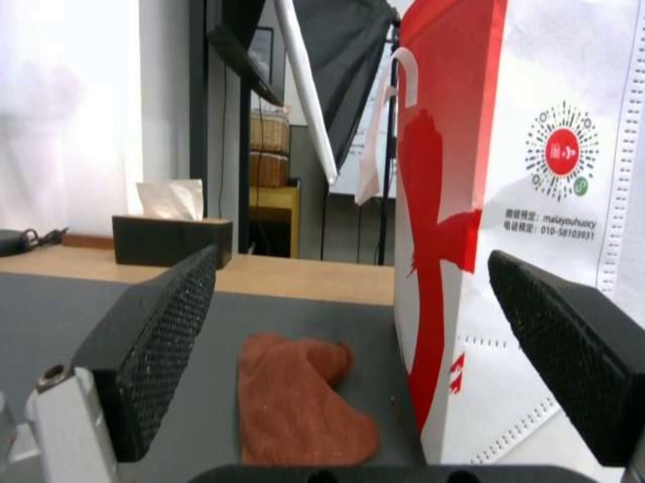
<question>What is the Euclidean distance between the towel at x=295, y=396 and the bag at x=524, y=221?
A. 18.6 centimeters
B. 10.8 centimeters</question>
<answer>A</answer>
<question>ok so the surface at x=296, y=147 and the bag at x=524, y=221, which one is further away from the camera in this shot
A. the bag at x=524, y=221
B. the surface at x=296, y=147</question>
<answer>B</answer>
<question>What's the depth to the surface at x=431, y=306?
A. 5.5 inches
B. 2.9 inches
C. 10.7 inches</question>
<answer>C</answer>
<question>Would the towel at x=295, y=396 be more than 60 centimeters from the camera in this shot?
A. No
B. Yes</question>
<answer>A</answer>
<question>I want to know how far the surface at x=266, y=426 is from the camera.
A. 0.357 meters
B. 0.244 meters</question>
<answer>B</answer>
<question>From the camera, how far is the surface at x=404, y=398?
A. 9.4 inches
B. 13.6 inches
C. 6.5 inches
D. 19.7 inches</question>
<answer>B</answer>
